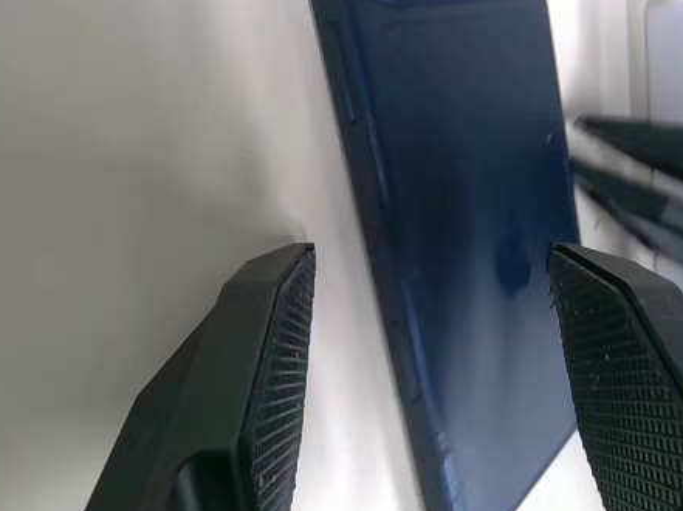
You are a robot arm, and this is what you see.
> What's the z-distance of the surface at (367,233) from the camera?
A: 22 centimetres B: 6 centimetres C: 11 centimetres D: 3 centimetres
C: 11 centimetres
> How far does the surface at (92,356) sit from the surface at (248,33)?
A: 9 centimetres B: 3 centimetres C: 5 centimetres D: 16 centimetres
C: 5 centimetres
> Quick sanity check: the surface at (92,356) more than 6 centimetres out from the camera?
A: Yes B: No
A: Yes
> Is the surface at (180,361) located more distant from the camera compared to the surface at (299,285)?
A: Yes B: No
B: No
> Guess how far the surface at (84,101) is from the lens.
A: 17 centimetres B: 8 centimetres C: 4 centimetres D: 36 centimetres
B: 8 centimetres
> Please report the distance between the lens and the surface at (118,468).
A: 7 centimetres B: 4 centimetres
A: 7 centimetres
> Distance from the surface at (299,285) to the surface at (118,468)? Round it.
4 centimetres.
> Based on this photo, what's the distance between the surface at (180,361) and the surface at (84,101)?
A: 6 centimetres B: 4 centimetres C: 2 centimetres D: 1 centimetre
B: 4 centimetres
